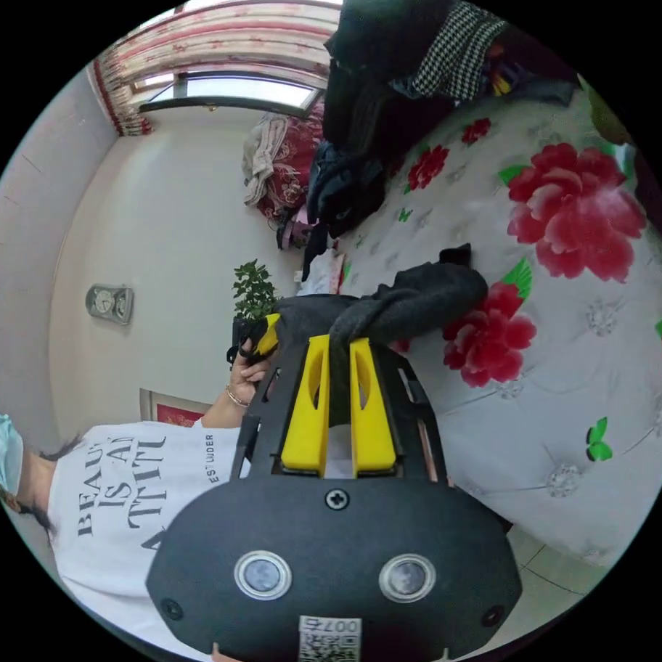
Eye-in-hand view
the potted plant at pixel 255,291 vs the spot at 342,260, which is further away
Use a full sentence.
Out of the potted plant at pixel 255,291 and the spot at 342,260, the one further from the camera is the potted plant at pixel 255,291.
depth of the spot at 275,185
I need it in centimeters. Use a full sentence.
From the viewpoint of this photo, the spot at 275,185 is 114.0 centimeters away.
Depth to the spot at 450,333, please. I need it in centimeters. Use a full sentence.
Looking through the camera, the spot at 450,333 is about 27.3 centimeters away.
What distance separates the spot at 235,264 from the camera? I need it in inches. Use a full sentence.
The spot at 235,264 is at a depth of 58.1 inches.
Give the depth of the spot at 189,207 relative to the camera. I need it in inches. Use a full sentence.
The depth of the spot at 189,207 is 50.4 inches.
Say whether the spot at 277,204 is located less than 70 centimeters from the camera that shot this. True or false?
False
